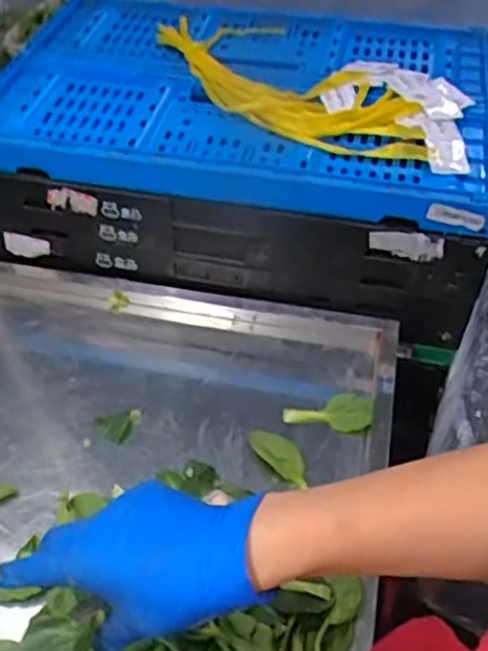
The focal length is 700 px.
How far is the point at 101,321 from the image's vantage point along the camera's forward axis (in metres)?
0.854

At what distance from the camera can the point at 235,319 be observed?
793 millimetres

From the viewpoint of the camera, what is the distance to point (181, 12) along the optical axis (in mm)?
913

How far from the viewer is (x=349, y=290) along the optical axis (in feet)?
2.511

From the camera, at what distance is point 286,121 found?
0.732 m

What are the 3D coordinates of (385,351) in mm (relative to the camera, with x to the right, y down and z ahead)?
(155, 29, 779)

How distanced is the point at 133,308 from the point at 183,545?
45.1 cm

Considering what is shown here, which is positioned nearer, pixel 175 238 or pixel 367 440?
pixel 367 440

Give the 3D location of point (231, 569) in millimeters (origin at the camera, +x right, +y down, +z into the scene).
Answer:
(-7, 134, 384)

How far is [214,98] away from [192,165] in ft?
0.393

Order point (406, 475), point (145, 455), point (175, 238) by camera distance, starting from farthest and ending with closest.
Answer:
1. point (175, 238)
2. point (145, 455)
3. point (406, 475)

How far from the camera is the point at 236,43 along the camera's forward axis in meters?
0.855

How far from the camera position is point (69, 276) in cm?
82.2

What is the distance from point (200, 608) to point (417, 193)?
44.6cm

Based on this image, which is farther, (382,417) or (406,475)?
(382,417)

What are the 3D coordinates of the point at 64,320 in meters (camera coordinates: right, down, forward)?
(-0.223, -0.007, 0.865)

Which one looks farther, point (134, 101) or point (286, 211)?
point (134, 101)

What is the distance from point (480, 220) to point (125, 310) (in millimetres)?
396

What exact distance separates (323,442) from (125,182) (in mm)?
333

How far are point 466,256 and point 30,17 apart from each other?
1.662m

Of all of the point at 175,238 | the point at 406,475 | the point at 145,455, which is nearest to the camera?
the point at 406,475

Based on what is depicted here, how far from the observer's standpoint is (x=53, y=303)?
0.824m

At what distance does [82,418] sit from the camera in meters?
0.706
